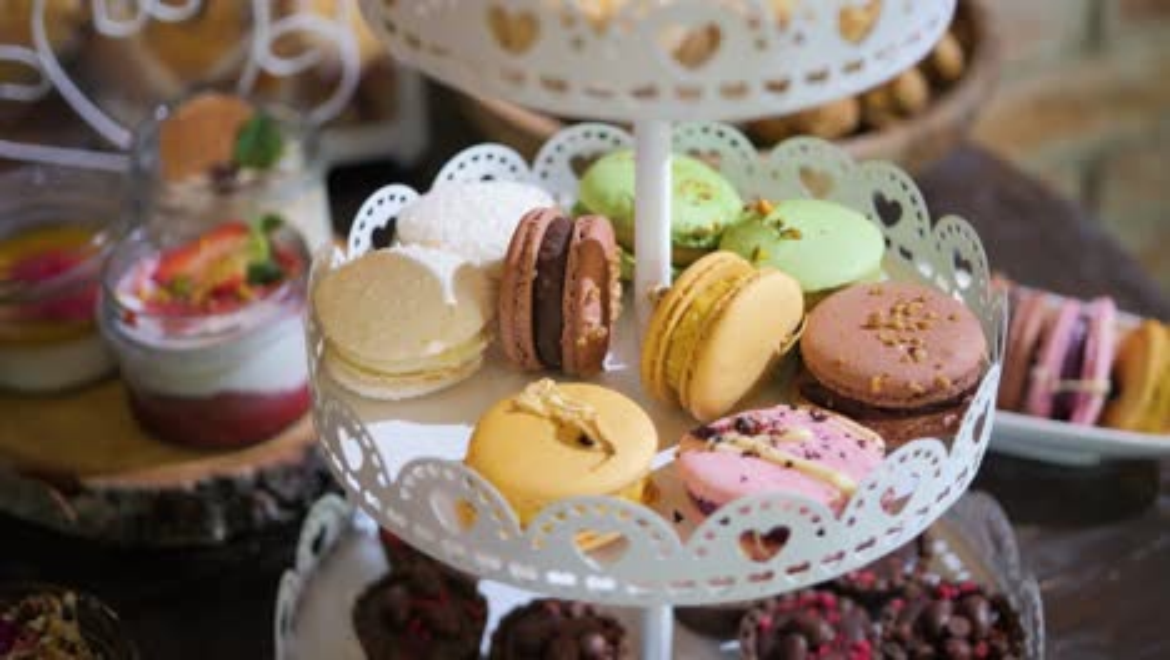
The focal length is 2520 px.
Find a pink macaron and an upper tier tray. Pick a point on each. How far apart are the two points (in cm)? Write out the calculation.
Pink macaron: at (778, 456), depth: about 61.2 cm
Upper tier tray: at (663, 531), depth: about 58.2 cm
Offset in the image plane: about 3.3 cm
Depth offset = 61.2 - 58.2 = 3.0 cm
Straight-line distance = sqrt(offset in the image plane^2 + depth offset^2) = sqrt(3.3^2 + 3.0^2) = 4.5 cm
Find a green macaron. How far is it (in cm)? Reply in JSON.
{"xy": [811, 243], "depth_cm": 67.7}
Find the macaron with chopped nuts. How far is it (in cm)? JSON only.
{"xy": [893, 358], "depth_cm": 63.4}
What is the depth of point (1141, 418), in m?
0.806
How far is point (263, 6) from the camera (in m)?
0.982
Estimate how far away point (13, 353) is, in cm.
84.8
